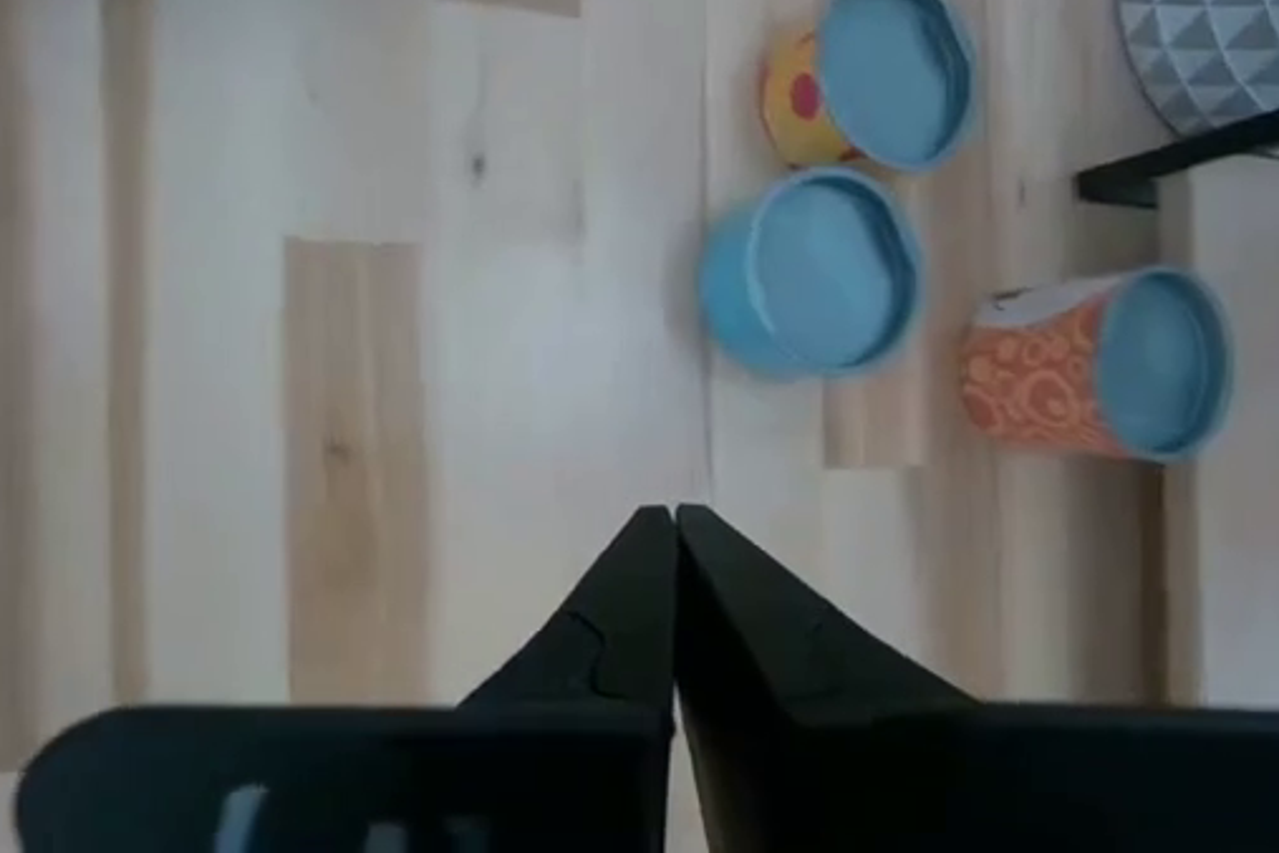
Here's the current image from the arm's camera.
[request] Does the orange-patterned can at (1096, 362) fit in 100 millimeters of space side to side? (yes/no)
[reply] Yes
